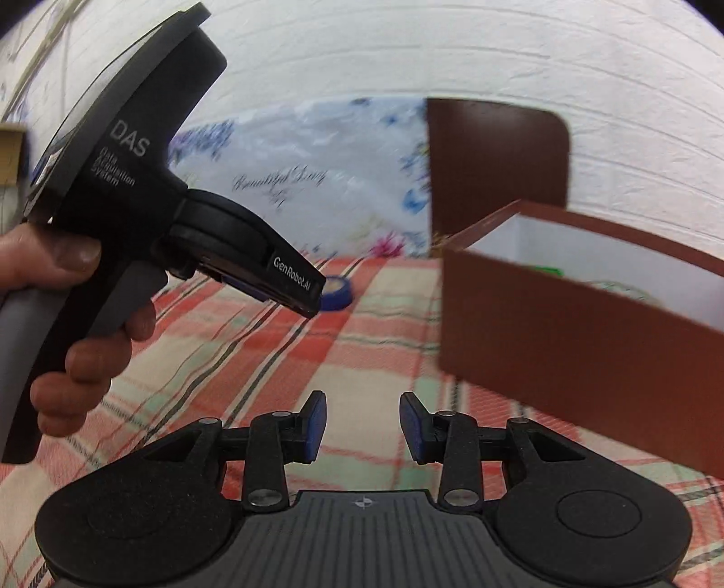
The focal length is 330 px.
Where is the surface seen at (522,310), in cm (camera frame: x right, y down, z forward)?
(9.3, -0.4, 18.3)

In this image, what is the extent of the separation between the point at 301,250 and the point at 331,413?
36.2 cm

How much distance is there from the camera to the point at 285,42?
0.390 m

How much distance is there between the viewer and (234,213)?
10.6 cm

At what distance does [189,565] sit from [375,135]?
1.588 feet

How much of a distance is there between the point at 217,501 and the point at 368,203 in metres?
0.461

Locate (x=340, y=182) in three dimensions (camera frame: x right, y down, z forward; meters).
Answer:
(-0.035, -0.196, 0.462)

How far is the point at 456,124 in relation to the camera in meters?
0.388

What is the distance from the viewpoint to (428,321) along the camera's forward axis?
12.55 inches

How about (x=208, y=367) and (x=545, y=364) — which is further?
(x=208, y=367)

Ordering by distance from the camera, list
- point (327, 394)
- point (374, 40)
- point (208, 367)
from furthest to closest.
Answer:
point (374, 40)
point (208, 367)
point (327, 394)

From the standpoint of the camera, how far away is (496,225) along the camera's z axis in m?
0.274

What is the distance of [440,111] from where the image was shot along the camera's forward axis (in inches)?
15.13

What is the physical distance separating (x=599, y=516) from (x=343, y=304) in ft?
1.038

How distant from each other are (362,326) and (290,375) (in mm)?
89

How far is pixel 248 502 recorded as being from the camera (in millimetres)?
54

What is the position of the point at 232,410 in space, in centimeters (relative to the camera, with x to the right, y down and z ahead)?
(-9.3, 6.6, 22.0)

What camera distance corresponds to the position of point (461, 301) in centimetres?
21.2

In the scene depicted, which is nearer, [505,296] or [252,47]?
[505,296]

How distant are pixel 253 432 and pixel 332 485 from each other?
0.351ft

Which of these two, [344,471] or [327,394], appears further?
[327,394]

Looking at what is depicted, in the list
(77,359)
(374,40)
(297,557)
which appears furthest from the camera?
(374,40)

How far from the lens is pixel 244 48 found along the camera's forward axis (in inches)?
15.88
